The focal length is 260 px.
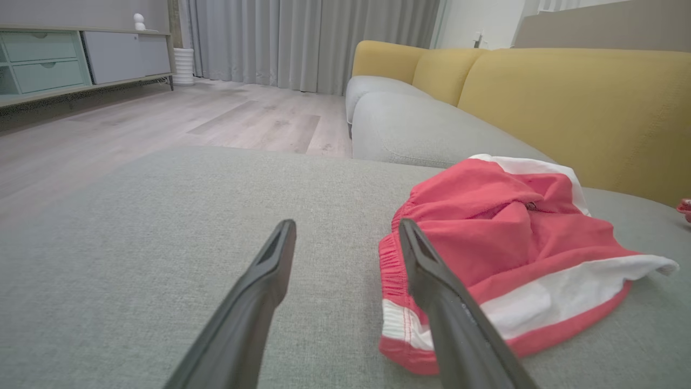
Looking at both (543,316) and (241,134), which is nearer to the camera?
(543,316)

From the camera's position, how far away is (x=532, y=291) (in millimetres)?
198

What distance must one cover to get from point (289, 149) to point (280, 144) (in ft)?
0.34

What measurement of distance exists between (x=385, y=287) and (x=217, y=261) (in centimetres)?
13.7

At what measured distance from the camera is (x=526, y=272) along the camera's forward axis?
0.20 meters

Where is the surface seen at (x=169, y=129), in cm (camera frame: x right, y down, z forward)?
(-106.4, -47.0, 157.0)

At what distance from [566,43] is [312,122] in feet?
5.22

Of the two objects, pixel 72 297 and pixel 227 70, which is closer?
pixel 72 297

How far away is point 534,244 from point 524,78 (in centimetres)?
110.6

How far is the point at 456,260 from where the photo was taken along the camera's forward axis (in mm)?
193

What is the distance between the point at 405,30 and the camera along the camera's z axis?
3208mm

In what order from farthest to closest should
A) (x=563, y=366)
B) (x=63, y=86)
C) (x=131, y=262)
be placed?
(x=63, y=86) > (x=131, y=262) > (x=563, y=366)

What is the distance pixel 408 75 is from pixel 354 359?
288.7 centimetres

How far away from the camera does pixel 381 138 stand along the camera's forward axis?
0.76 m

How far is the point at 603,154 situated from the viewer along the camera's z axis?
2.218 ft

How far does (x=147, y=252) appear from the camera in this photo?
214 millimetres

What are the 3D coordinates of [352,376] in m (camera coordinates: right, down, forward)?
(0.004, 0.101, 0.156)

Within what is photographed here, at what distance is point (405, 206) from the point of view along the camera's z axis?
256 mm

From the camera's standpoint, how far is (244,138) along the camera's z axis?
1.59 m

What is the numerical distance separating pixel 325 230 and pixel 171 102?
2.49 m

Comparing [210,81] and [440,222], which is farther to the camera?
[210,81]

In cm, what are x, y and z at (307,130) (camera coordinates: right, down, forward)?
(-27.5, -55.6, 191.6)

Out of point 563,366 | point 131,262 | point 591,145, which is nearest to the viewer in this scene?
point 563,366
